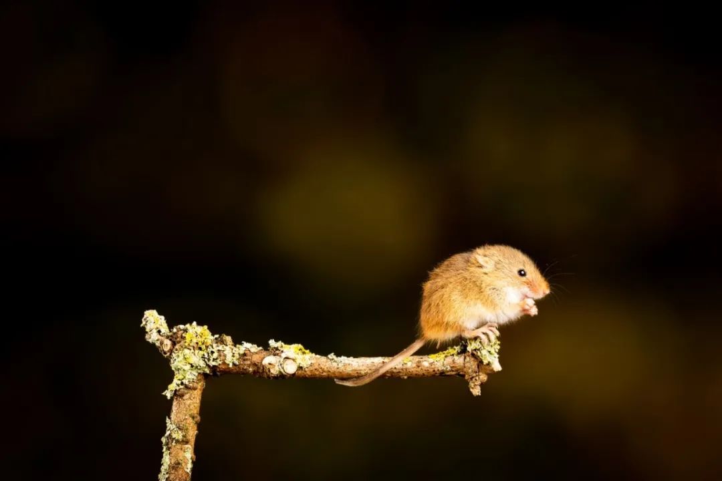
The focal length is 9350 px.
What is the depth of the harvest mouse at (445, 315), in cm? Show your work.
Edge pixels: (334, 381), (534, 262)
Real span ~ 7.3 cm
Span in pixels = sqrt((534 - 334)**2 + (381 - 262)**2) = 233 px
Depth = focal length * real span / span in pixels = 9350 * 7.3 / 233 = 292.9 cm
